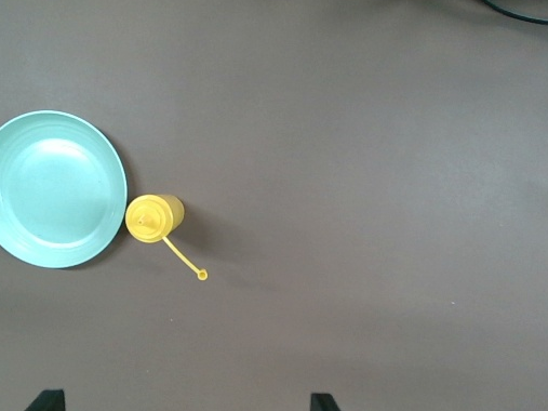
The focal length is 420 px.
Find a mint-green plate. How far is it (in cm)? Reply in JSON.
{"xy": [51, 183], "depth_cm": 55.2}
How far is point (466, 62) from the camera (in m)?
0.51
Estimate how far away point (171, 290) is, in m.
0.57
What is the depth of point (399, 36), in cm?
51.3
